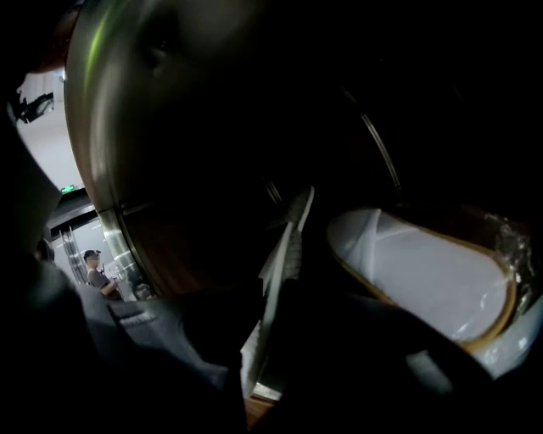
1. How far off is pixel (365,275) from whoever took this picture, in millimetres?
approx. 102 mm
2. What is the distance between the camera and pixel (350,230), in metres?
approx. 0.161 m
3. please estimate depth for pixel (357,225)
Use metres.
approx. 0.151 m
